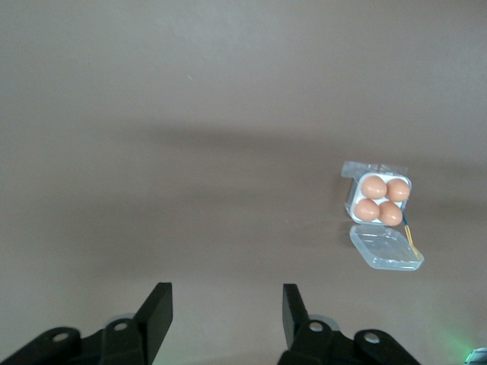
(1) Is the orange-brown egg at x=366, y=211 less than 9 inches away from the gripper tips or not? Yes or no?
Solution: No
